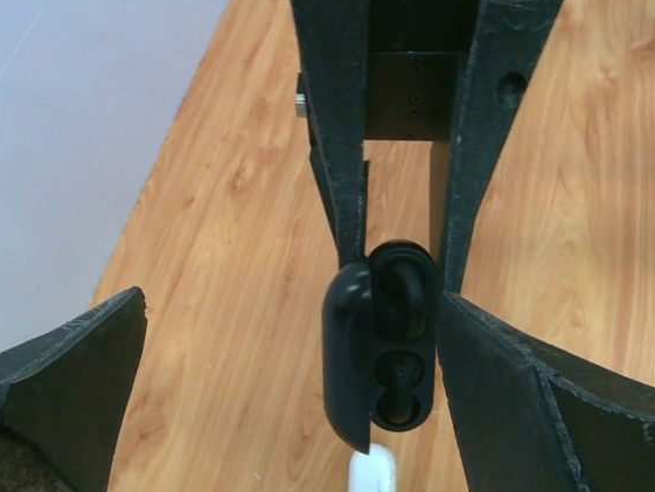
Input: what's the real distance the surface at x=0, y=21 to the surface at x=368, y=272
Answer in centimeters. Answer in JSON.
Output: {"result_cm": 53.0}
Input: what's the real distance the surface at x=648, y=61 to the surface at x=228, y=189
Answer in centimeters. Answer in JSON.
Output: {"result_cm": 48.9}
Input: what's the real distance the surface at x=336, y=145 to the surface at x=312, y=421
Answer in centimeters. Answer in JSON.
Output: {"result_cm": 38.4}
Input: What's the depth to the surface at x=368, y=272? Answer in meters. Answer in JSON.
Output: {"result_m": 0.154}
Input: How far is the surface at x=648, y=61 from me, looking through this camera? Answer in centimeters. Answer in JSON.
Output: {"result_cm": 54.6}
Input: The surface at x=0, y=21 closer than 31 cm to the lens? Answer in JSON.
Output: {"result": false}
